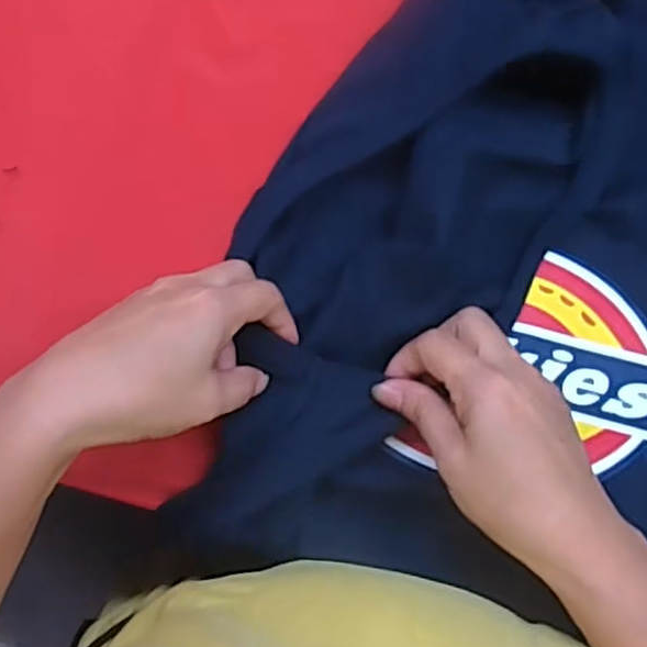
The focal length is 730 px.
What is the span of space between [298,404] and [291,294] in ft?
0.190

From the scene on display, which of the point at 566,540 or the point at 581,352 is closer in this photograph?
the point at 566,540

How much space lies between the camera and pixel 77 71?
400 millimetres

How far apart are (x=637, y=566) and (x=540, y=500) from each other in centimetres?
4.6

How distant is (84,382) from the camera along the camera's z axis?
0.289 meters

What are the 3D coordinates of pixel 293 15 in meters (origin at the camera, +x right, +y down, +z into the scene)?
(-0.018, -0.182, 0.418)

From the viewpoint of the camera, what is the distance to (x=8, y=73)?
1.297ft

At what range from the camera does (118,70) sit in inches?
15.87

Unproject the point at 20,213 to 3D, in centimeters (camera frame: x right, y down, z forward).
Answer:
(-17.4, -6.3, 39.9)

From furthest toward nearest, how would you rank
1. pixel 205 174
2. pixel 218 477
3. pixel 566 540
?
1. pixel 205 174
2. pixel 218 477
3. pixel 566 540

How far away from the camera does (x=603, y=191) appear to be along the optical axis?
0.398 m

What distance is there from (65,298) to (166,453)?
105mm

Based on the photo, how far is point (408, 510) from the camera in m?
0.396

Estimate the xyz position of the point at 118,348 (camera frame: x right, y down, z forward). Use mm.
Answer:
(-87, 11, 301)

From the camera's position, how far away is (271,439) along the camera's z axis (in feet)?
1.250

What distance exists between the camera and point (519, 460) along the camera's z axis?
0.331 metres

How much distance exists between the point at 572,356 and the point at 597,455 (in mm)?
54

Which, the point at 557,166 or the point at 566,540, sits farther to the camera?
the point at 557,166

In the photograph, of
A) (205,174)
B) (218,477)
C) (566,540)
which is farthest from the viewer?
(205,174)

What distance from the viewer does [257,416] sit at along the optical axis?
37.9cm

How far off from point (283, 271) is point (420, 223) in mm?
77

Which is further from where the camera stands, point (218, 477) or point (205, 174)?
point (205, 174)

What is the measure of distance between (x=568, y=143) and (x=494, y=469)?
0.176 meters
